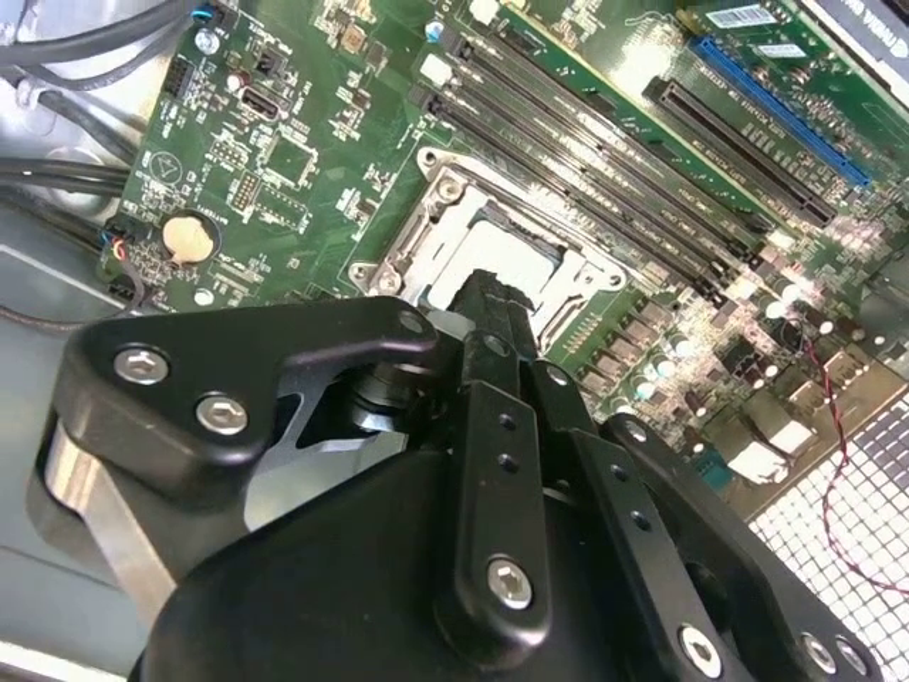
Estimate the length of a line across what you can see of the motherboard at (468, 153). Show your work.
Actual size ~ 29.9 cm
Edge pixels: (168, 73), (886, 265)
Size in the image = sqrt((886 - 168)**2 + (265 - 73)**2) = 743 px
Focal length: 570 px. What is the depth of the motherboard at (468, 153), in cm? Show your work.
Depth = focal length * actual size / size in the image = 570 * 29.9 / 743 = 22.9 cm
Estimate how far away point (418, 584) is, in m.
0.07
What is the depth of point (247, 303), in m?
0.25
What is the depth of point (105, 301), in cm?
23.6
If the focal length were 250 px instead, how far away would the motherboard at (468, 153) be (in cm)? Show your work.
Depth = focal length * actual size / size in the image = 250 * 29.9 / 743 = 10.1 cm
